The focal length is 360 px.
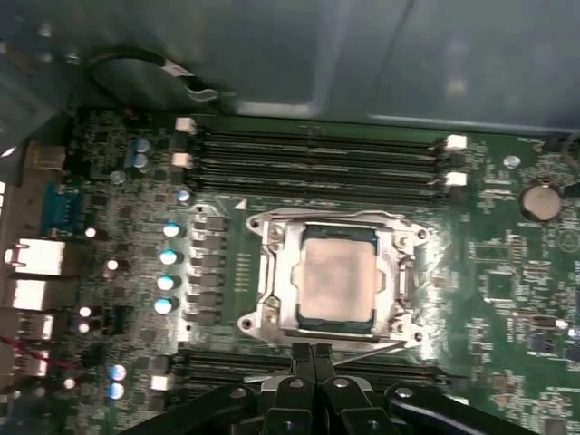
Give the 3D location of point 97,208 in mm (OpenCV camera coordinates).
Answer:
(-109, -7, 204)

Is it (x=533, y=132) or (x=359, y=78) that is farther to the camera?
(x=533, y=132)

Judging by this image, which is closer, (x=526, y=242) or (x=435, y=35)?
(x=435, y=35)

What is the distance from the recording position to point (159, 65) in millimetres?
165

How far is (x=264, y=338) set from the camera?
0.195 m

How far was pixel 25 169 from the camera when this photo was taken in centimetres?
17.9

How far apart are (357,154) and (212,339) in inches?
5.17

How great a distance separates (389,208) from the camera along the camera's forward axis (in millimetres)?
203

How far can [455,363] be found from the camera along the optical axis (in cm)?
19.4

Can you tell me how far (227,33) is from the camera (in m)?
0.144

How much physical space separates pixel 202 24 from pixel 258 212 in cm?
9.8

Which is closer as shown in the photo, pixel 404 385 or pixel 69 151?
pixel 404 385

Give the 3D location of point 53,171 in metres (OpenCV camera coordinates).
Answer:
(-0.128, -0.027, 0.194)

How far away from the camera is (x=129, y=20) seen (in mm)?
139

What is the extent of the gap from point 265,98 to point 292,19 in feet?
0.227

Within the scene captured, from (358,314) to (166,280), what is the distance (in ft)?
0.340

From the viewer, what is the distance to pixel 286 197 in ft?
0.672

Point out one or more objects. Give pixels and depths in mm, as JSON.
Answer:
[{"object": "silvery cpu cover", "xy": [274, 273], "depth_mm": 195}, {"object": "thin metal locking lever", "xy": [376, 348], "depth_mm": 193}, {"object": "coin battery", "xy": [543, 202], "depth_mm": 199}]
